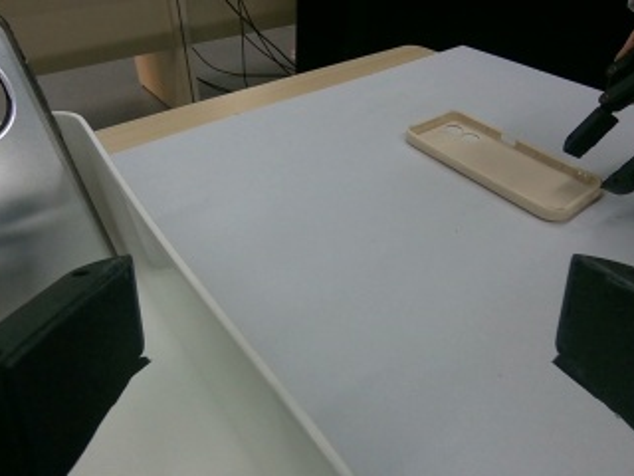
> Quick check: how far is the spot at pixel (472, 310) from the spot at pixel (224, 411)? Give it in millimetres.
160 millimetres
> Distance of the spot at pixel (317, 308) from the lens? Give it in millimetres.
267 millimetres
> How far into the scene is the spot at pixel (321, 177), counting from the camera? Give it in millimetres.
377 millimetres
